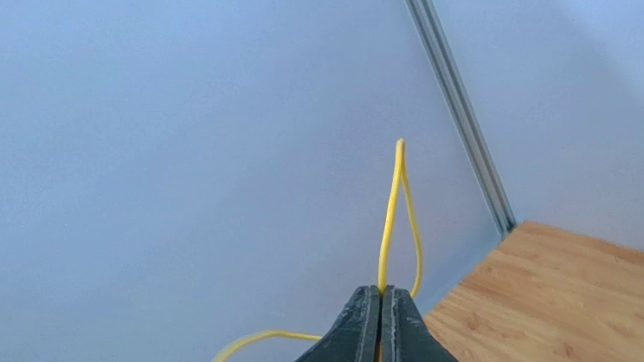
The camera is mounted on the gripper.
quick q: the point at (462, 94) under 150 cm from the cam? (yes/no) yes
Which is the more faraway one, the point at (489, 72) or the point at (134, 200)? the point at (489, 72)
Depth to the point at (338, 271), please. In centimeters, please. 100.7 cm
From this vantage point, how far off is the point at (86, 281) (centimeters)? 81.9 cm
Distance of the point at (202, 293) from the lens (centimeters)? 89.9 cm
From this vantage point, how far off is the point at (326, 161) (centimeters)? 96.6 cm
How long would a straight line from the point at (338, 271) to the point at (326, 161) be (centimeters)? 20.2 cm
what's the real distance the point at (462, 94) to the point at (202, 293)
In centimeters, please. 58.9 cm
